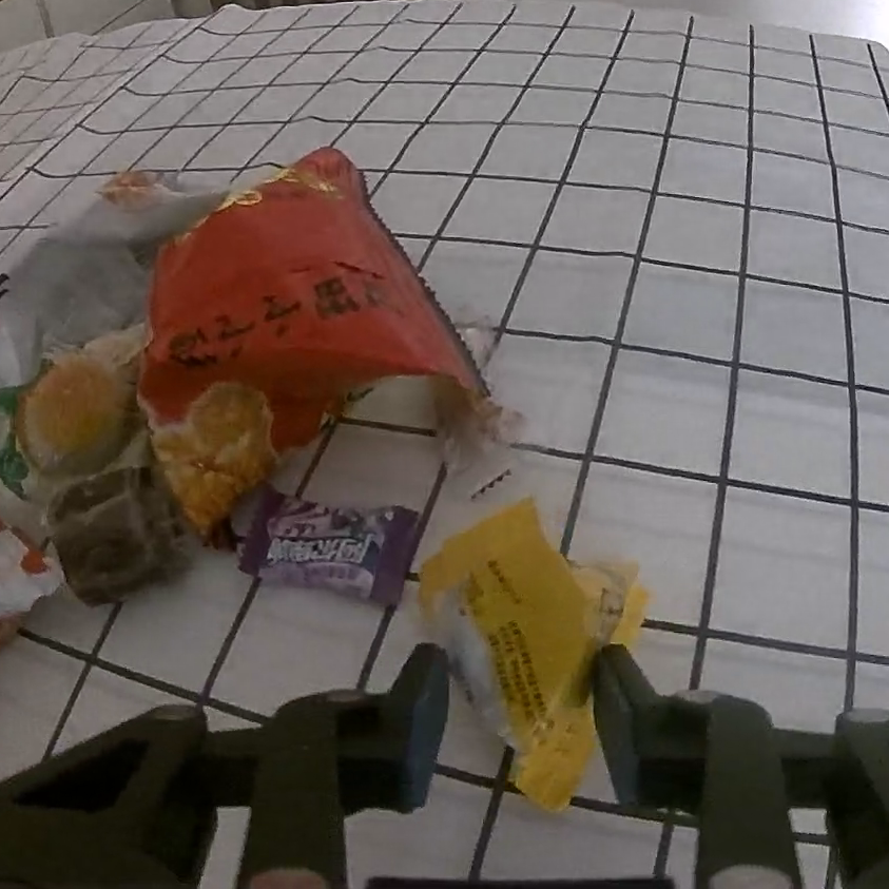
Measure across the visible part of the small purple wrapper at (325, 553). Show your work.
Real size ≈ 2.2 cm
Edge pixels: (318, 589), (335, 506)
Size in the image = √((335 - 318)² + (589 - 506)²) = 85 px
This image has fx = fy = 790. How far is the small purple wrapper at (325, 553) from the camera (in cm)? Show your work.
Depth = focal length × real size / size in the image = 790 × 2.2 / 85 = 20.4 cm
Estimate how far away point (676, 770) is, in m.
0.089
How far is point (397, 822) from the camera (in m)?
0.158
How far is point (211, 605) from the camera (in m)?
0.193
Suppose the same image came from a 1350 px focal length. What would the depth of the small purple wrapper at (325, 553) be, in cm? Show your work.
Depth = focal length × real size / size in the image = 1350 × 2.2 / 85 = 34.9 cm
